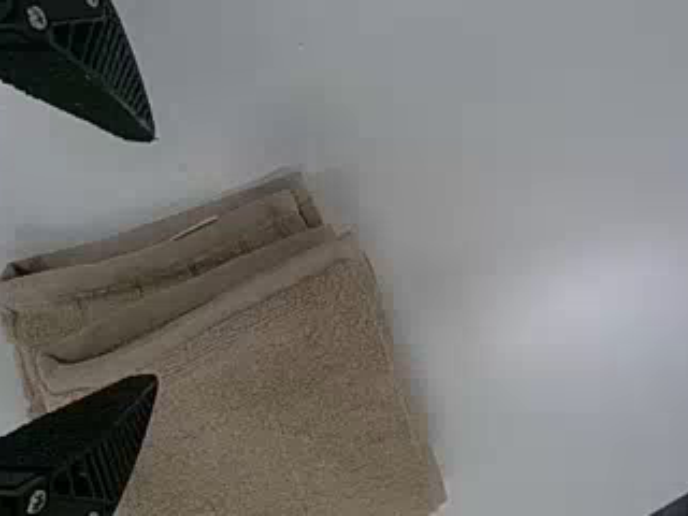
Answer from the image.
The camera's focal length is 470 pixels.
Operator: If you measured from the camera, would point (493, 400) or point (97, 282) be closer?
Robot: Point (97, 282) is closer to the camera.
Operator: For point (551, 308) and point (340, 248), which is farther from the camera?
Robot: Point (551, 308) is further.
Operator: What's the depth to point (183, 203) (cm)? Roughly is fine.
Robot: 25 cm from the camera.
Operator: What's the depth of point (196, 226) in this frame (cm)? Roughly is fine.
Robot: The camera is 25 cm from point (196, 226).
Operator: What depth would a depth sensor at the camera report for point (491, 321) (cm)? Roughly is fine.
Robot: Maybe 32 cm.
